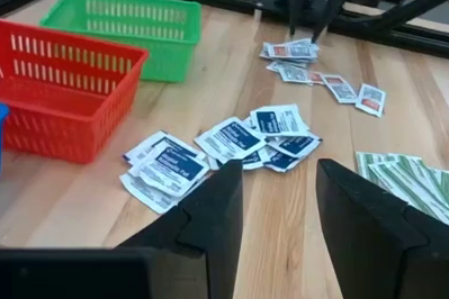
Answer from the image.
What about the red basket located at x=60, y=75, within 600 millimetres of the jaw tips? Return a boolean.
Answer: True
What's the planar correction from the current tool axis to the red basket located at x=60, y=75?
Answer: Left: 194 millimetres; down: 29 millimetres
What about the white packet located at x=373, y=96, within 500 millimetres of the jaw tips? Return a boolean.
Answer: True
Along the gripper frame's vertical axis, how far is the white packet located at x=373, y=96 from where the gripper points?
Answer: Down: 77 millimetres
